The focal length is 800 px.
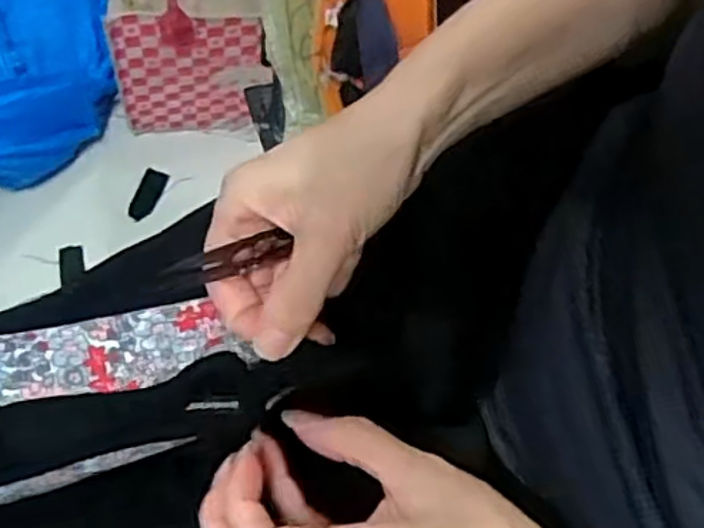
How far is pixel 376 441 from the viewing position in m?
0.321

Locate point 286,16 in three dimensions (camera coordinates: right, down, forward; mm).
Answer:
(-41, -153, 489)

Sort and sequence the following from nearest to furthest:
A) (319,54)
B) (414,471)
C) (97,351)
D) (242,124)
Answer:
(414,471) → (97,351) → (319,54) → (242,124)

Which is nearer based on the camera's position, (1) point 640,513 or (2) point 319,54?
(1) point 640,513

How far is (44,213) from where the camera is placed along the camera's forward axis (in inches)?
32.26

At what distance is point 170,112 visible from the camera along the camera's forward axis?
2.775ft

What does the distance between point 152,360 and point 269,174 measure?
10.0cm

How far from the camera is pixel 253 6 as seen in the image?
828 millimetres

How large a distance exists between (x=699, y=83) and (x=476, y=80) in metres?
0.094

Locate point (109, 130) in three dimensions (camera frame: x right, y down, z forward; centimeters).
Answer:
(-26.9, -14.8, 85.7)

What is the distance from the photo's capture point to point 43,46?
0.912m

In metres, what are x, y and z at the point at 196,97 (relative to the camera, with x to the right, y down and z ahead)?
(-0.166, -0.176, 0.828)

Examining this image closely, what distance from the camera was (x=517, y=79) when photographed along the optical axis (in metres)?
0.378

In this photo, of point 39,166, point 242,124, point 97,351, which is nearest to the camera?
point 97,351

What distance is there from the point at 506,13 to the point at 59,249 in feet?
1.937

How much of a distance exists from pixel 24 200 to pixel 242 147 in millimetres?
245

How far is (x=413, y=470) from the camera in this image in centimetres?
31.5

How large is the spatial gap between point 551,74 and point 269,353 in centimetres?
19.5

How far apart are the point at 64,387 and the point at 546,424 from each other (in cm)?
22.3

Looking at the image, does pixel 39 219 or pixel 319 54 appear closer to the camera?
pixel 319 54

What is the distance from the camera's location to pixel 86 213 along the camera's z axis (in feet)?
2.714

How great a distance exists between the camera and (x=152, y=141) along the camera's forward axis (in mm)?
869

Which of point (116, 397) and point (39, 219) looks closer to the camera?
point (116, 397)
